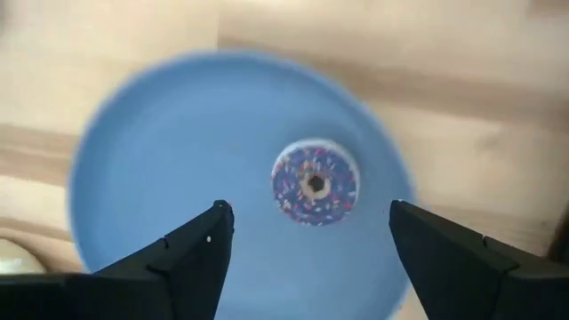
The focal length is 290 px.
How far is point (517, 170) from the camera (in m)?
0.17
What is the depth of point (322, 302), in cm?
19.1
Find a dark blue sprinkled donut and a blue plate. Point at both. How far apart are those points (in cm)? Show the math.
Dark blue sprinkled donut: pixel (315, 169), depth ≈ 15.9 cm
Blue plate: pixel (190, 132), depth ≈ 17.0 cm
Gap in the image plane ≈ 7.5 cm
Depth gap = 17.0 - 15.9 = 1.1 cm
Distance = √(gap in the image plane² + depth gap²) = √(7.5² + 1.1²) = 7.6 cm
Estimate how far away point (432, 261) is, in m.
0.08
